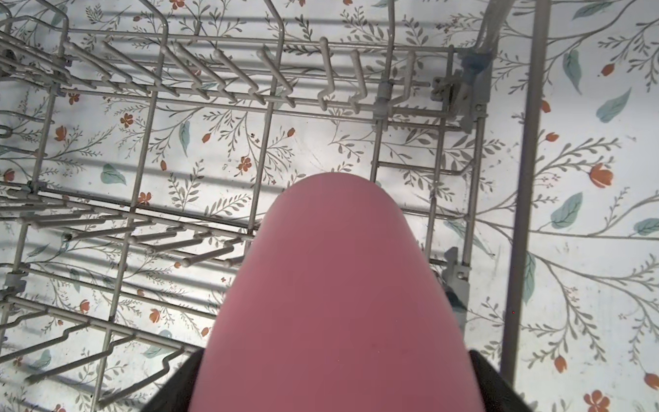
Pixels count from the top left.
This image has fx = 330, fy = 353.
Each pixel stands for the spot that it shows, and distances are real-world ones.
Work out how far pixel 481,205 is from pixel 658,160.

0.13 m.

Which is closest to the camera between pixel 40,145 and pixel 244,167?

Pixel 244,167.

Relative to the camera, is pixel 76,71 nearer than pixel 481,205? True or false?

False.

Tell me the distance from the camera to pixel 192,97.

0.32 m.

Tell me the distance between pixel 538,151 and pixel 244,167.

0.25 m.

